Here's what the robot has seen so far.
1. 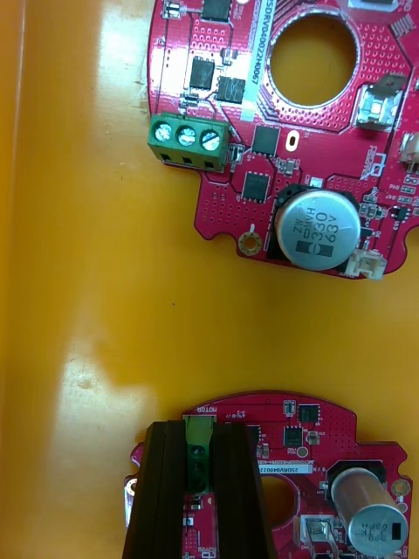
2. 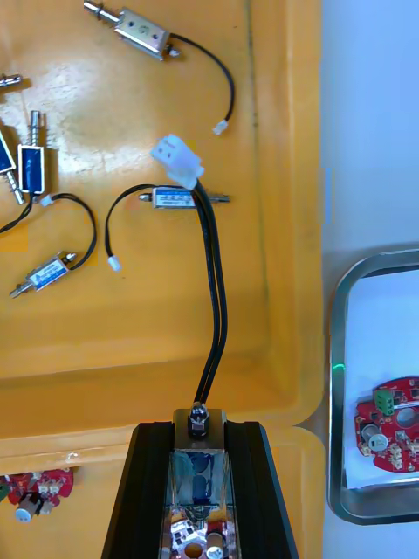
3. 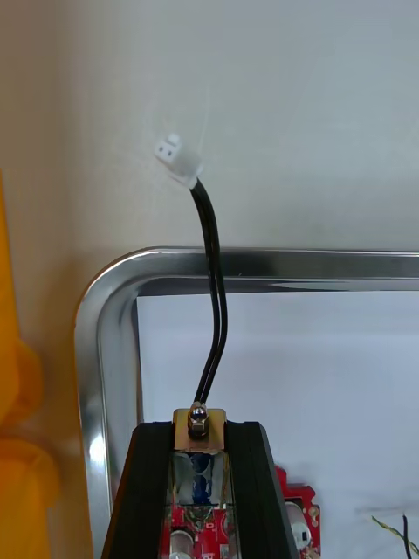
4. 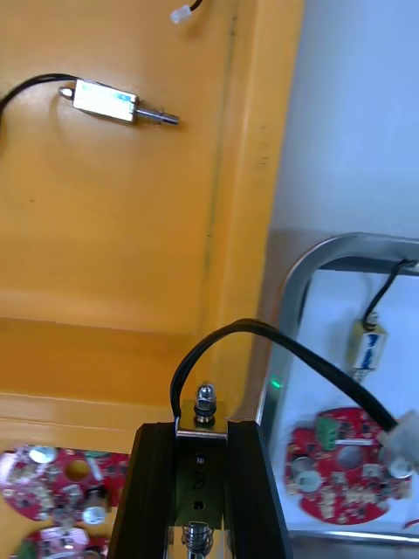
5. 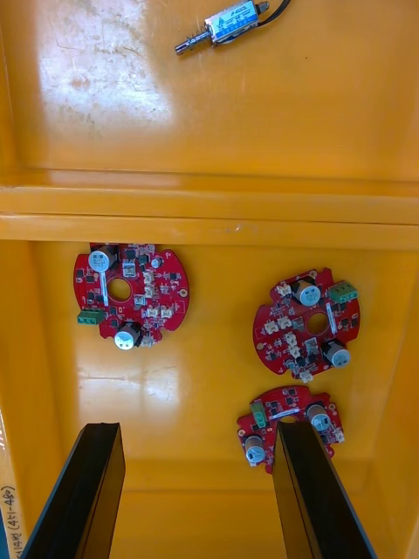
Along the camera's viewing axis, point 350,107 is 230 mm out.
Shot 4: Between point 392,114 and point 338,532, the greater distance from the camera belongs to point 338,532.
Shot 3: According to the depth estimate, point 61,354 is 173 mm from the camera.
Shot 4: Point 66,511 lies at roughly 250 mm from the camera.
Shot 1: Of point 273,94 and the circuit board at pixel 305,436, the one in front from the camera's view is point 273,94.
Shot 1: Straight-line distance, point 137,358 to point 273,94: 79 mm.
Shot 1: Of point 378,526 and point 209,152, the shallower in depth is point 209,152.
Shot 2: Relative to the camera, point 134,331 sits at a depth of 274 mm.
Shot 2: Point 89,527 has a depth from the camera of 334 mm.
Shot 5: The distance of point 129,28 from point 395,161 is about 200 mm.
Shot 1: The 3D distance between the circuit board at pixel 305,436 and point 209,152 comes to 87 mm.
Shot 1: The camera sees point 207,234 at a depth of 86 mm.
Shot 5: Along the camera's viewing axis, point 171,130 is 233 mm out.
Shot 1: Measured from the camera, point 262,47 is 74 mm away.
